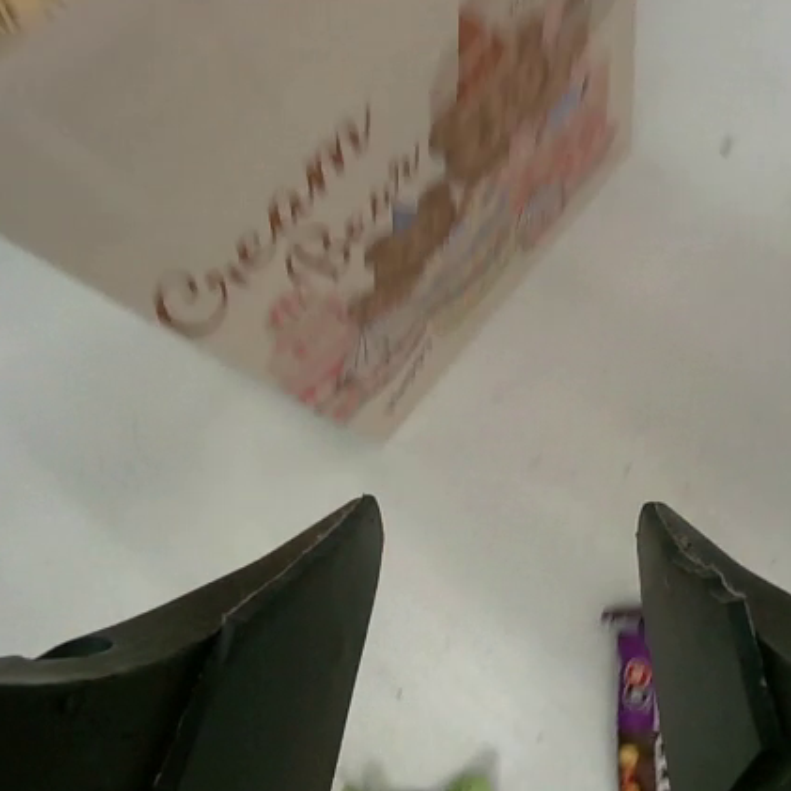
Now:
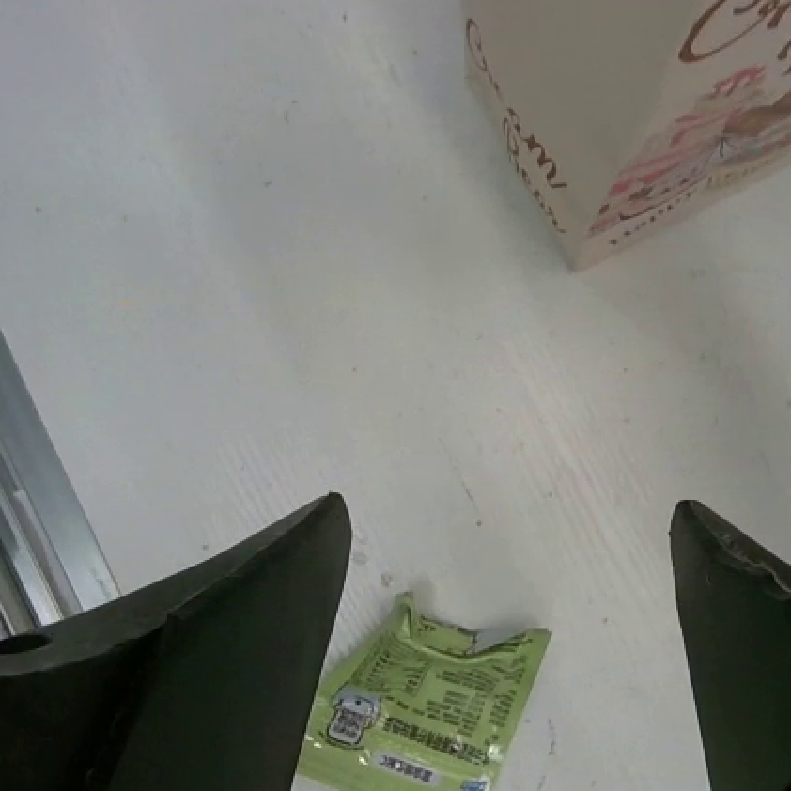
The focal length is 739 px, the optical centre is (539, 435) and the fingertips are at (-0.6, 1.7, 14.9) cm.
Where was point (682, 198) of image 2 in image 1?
[423, 353]
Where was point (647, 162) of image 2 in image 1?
[302, 373]
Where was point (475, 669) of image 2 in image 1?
out of view
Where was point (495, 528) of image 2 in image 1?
[414, 692]
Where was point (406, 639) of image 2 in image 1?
out of view
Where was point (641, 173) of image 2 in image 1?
[316, 377]
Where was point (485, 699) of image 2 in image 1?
out of view
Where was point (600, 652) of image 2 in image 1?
[545, 769]
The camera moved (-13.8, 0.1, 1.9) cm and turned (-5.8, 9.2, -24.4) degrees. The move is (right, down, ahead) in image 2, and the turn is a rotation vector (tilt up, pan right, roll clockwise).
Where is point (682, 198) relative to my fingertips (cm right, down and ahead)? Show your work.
Match in image 1: (423, 353)
Lens distortion: small
With the camera's turn undone = (423, 353) rotated by (5.8, -9.2, 24.4) degrees = (361, 205)
Disparity in x = 361 - 682 = -321 px
Pixels from centre = 361 - 539 = -178 px
Depth = (focal length * move right - pixels from centre * move ahead) / disparity = (739 * (-13.8) - (-178) * 1.9) / (-321) = (-10198.2 - (-338.2)) / (-321) = -9860 / (-321) = 30.7 cm
Right of the camera = (x - centre x) * depth / focal length = (682 - 539) * 30.7 / 739 = 5.9 cm
Down from the camera = (y - centre y) * depth / focal length = (198 - 435) * 30.7 / 739 = -9.8 cm
From the fingertips = (right, down, depth) - fingertips = (5.9, -9.8, 30.7) - (-0.6, 1.7, 14.9) = (6.5, -11.5, 15.8) cm
Between the fingers? no
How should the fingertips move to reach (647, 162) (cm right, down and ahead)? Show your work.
Match in image 1: (302, 373)
Lens distortion: small
With the camera's turn undone = (302, 373) rotated by (5.8, -9.2, 24.4) degrees = (229, 165)
Disparity in x = 229 - 647 = -418 px
Pixels from centre = 229 - 539 = -310 px
Depth = (focal length * move right - pixels from centre * move ahead) / disparity = (739 * (-13.8) - (-310) * 1.9) / (-418) = (-10198.2 - (-589)) / (-418) = -9609.2 / (-418) = 23.0 cm
Right of the camera = (x - centre x) * depth / focal length = (647 - 539) * 23.0 / 739 = 3.4 cm
Down from the camera = (y - centre y) * depth / focal length = (162 - 435) * 23.0 / 739 = -8.5 cm
From the fingertips = (right, down, depth) - fingertips = (3.4, -8.5, 23.0) - (-0.6, 1.7, 14.9) = (4.0, -10.2, 8.1) cm
Between the fingers? no
